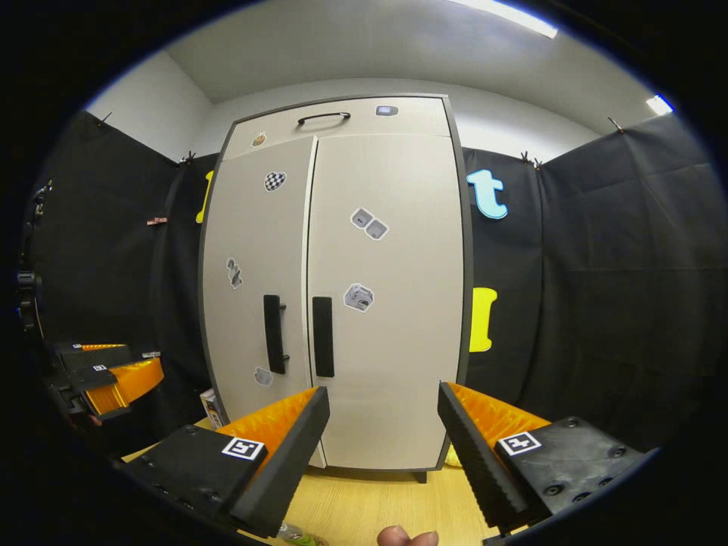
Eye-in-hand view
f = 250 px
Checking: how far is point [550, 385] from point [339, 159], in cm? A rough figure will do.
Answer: 133 centimeters.
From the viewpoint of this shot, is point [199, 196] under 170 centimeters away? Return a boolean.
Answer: True
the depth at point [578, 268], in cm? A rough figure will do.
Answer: 76 centimeters.
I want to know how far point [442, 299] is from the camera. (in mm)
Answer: 369 millimeters.
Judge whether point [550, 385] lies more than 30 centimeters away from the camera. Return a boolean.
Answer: True
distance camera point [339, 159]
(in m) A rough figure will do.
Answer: 0.40 meters.
